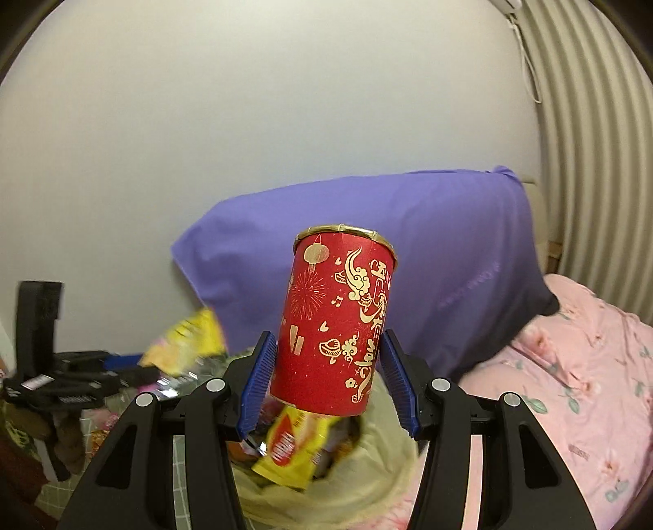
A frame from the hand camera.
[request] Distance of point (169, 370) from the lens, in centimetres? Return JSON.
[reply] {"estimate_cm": 17.7}
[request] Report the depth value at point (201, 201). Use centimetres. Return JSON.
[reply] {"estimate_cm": 38.3}
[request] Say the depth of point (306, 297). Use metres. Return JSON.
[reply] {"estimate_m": 0.110}
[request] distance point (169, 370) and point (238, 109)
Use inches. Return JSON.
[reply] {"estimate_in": 16.3}
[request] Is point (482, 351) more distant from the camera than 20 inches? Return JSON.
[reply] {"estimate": true}
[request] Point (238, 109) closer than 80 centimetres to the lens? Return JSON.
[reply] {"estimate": true}
